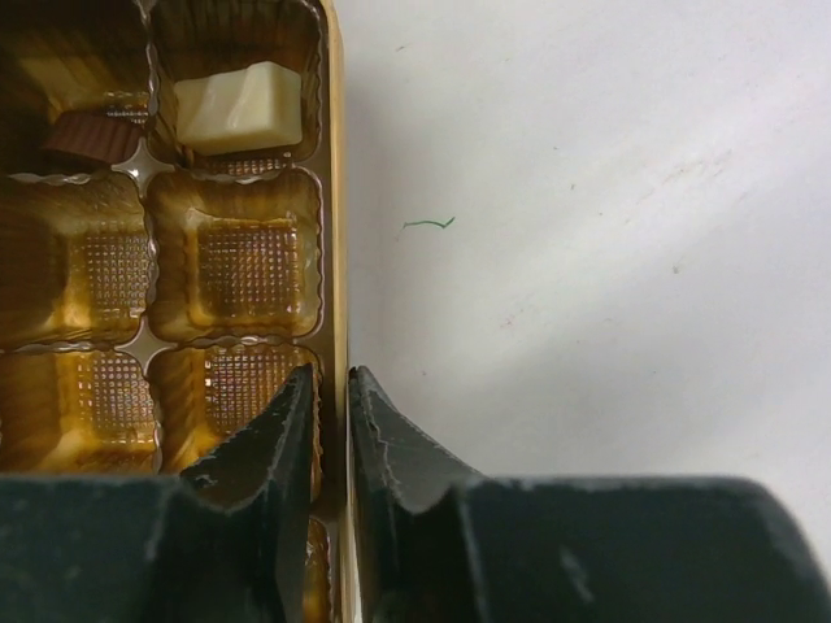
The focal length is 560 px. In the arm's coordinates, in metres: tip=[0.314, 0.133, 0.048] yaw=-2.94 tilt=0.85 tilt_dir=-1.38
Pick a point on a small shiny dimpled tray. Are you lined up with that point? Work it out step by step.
Small shiny dimpled tray: pixel (161, 295)
Going straight down, the gripper lands at: (330, 376)
Offset right in the picture ≈ -0.044 m
Offset up in the picture ≈ 0.021 m
Picture right, in the arm's axes = (cos(yaw), sin(yaw)) = (cos(-2.94), sin(-2.94)) = (-0.980, -0.200)
Picture up, in the arm's axes = (-sin(yaw), cos(yaw)) = (0.200, -0.980)
Move = offset right × picture right + offset up × picture up = -0.044 × (-0.980, -0.200) + 0.021 × (0.200, -0.980) = (0.047, -0.012) m
New position = tip + move = (0.314, 0.133) + (0.047, -0.012) = (0.361, 0.121) m
Length of the move = √(0.047² + (-0.012)²) = 0.049 m
Lined up (within 0.02 m)? 0.049 ≥ 0.02, so no
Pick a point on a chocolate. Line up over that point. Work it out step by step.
Chocolate: pixel (92, 139)
Going straight down, the gripper lands at: (330, 376)
Offset right in the picture ≈ -0.063 m
Offset up in the picture ≈ 0.064 m
Picture right, in the arm's axes = (cos(yaw), sin(yaw)) = (cos(-2.94), sin(-2.94)) = (-0.980, -0.200)
Picture up, in the arm's axes = (-sin(yaw), cos(yaw)) = (0.200, -0.980)
Move = offset right × picture right + offset up × picture up = -0.063 × (-0.980, -0.200) + 0.064 × (0.200, -0.980) = (0.075, -0.050) m
New position = tip + move = (0.314, 0.133) + (0.075, -0.050) = (0.389, 0.083) m
Length of the move = √(0.075² + (-0.050)²) = 0.090 m
Lined up to begin with (within 0.02 m)? 0.090 ≥ 0.02, so no
